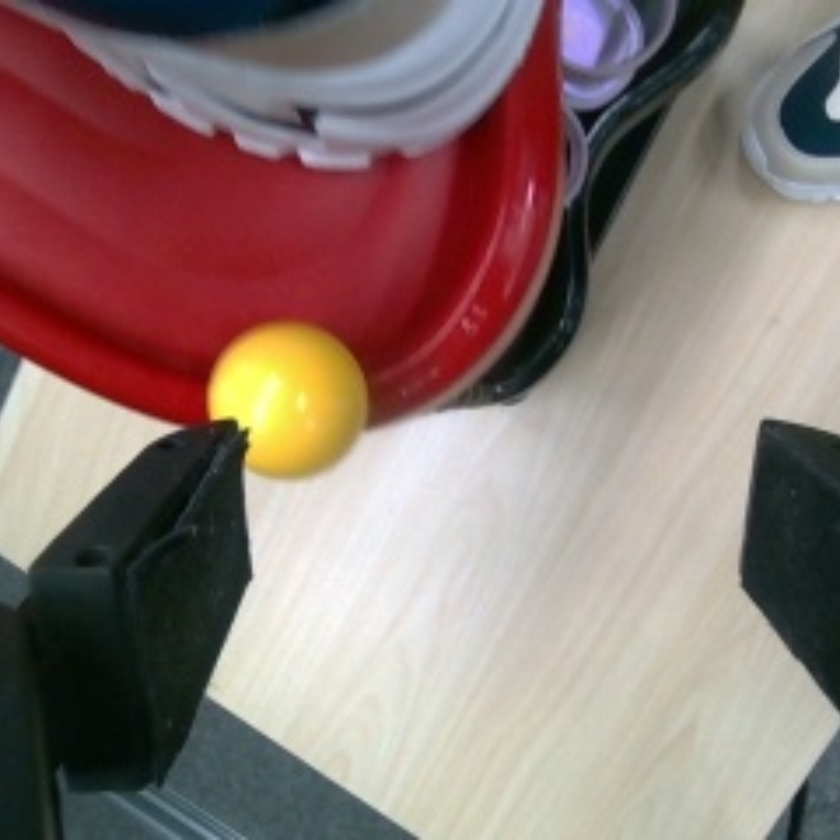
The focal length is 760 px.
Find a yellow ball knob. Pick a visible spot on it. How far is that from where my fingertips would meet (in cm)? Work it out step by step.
Where the fingertips would meet: pixel (485, 470), depth ~ 11.4 cm
Yellow ball knob: pixel (285, 400), depth ~ 14.4 cm
Forward = object depth - fingertip depth = 14.4 - 11.4 = 3.0 cm
Right of the fingertips ~ -3.5 cm
Down from the fingertips ~ -1.1 cm
Total distance = sqrt(forward**2 + right**2 + down**2) = sqrt(3.0**2 + (-3.5)**2 + (-1.1)**2) = 4.7 cm
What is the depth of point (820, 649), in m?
0.085
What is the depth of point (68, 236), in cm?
16.8
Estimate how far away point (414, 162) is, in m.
0.175
